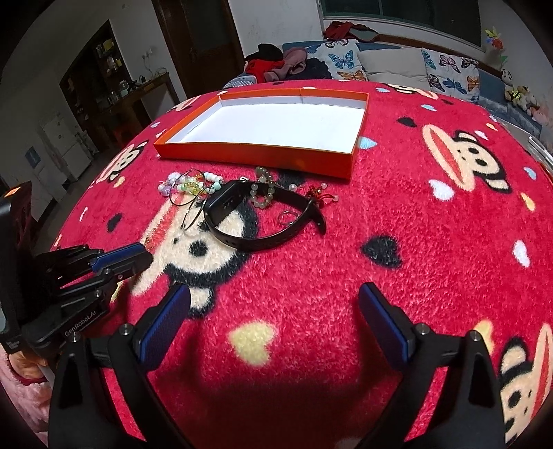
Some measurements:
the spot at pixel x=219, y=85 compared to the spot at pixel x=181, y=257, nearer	The spot at pixel x=181, y=257.
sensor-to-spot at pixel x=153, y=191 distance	251 millimeters.
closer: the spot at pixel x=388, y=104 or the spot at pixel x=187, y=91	The spot at pixel x=388, y=104.
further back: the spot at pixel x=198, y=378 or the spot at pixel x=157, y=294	The spot at pixel x=157, y=294.
